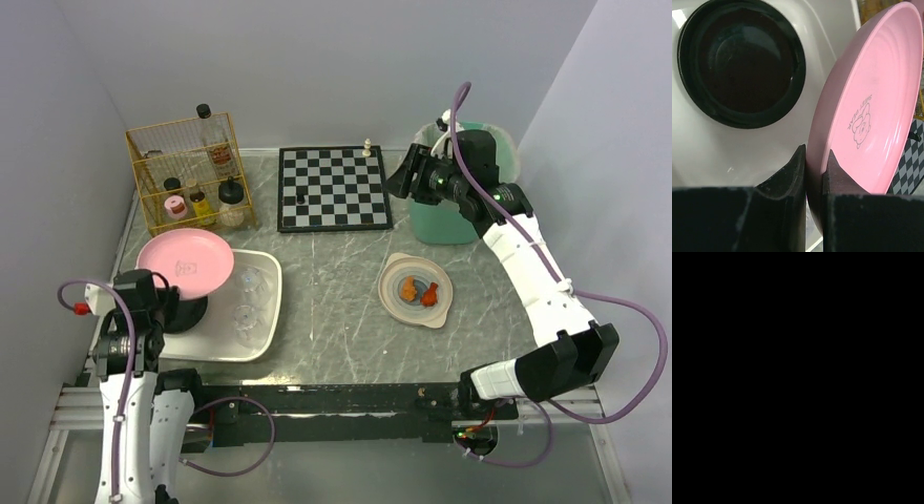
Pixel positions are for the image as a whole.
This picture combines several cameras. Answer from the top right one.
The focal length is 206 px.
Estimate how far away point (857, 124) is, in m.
0.18
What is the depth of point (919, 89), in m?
0.34
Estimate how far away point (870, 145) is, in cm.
22.1
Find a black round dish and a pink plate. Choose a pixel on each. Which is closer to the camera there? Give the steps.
Black round dish: pixel (741, 63), depth ≈ 23.4 cm
Pink plate: pixel (875, 94), depth ≈ 19.5 cm
Comparison: 19.5 < 23.4
Closer to the camera: pink plate
